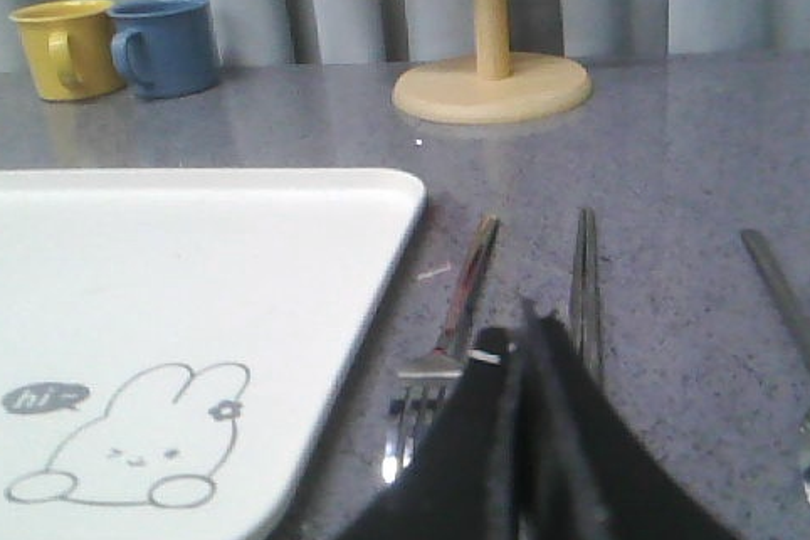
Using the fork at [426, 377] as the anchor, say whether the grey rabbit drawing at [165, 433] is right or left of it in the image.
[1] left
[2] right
[1] left
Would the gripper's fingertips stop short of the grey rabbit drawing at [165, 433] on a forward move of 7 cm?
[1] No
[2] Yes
[2] Yes
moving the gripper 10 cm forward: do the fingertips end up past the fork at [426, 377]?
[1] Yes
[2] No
[2] No
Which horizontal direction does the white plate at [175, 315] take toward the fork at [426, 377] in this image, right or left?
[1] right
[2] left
[1] right
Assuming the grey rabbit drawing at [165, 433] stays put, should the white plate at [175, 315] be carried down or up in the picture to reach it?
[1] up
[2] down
[2] down
